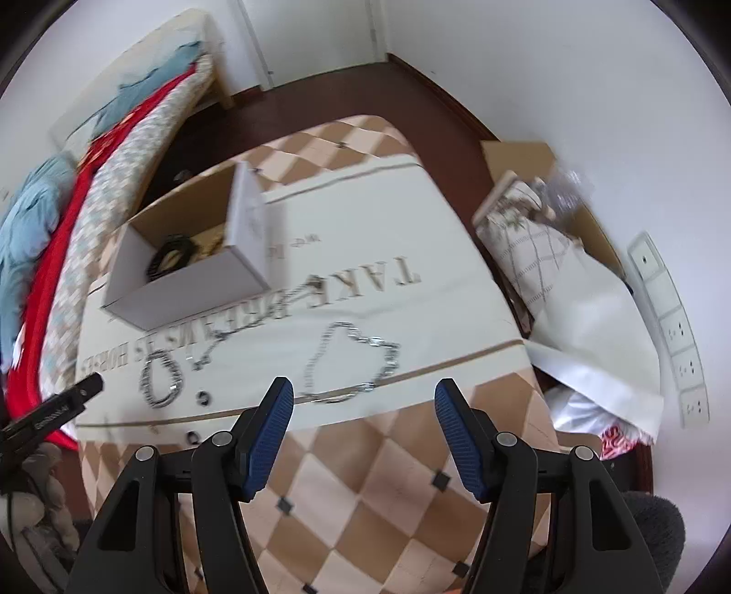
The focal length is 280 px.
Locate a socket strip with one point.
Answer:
(672,320)

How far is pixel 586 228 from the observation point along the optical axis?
0.523 meters

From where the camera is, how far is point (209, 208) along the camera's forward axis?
275 mm

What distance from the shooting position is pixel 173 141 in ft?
4.752

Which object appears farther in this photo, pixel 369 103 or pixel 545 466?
pixel 369 103

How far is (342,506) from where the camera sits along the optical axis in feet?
0.555

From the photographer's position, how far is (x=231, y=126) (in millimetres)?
1311

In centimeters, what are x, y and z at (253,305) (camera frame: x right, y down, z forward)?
(-10.1, -0.4, 24.6)

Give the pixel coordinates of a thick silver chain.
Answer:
[160, 376]

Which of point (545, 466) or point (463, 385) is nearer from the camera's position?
point (545, 466)

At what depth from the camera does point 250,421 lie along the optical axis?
0.083 meters

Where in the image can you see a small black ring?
(203, 397)

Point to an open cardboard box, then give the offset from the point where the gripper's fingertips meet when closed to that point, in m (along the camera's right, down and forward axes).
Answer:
(192,278), offset (-0.143, -0.062, 0.073)

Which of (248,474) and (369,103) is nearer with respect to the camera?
(248,474)

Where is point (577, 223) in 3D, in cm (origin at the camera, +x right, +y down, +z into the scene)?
(55.4, -22.3, 54.7)

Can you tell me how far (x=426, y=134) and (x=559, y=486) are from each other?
4.089 feet

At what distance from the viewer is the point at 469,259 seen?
0.235m

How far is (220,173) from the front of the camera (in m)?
0.240

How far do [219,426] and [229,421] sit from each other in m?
0.012

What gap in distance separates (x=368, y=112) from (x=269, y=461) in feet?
4.772

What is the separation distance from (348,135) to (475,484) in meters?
0.399

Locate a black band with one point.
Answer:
[171, 257]
